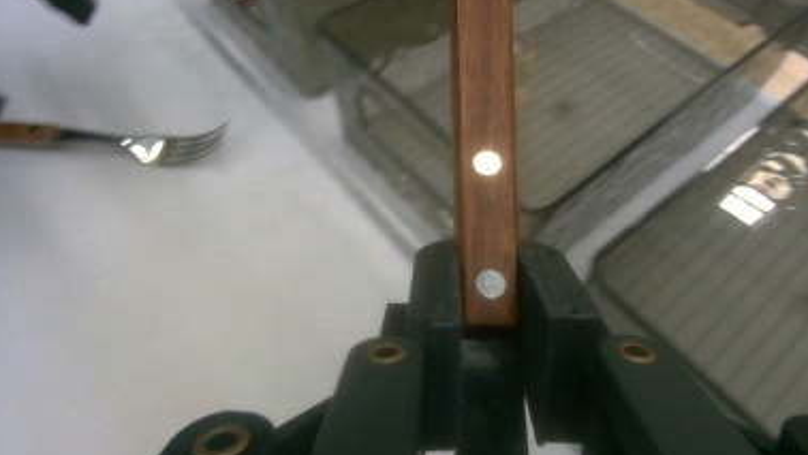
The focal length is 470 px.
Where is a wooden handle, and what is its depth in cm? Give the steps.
Pixel: (484, 30)
Endpoints: (456, 162), (514, 161)
Size in the image = √((514 - 456)² + (162 - 161)²) = 58 px
True size ≈ 1.1 cm
Distance from the camera = focal length · true size / size in the image = 470 · 1.1 / 58 = 8.9 cm
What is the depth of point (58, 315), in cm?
22.6
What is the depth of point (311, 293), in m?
0.24
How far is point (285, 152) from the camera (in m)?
0.28
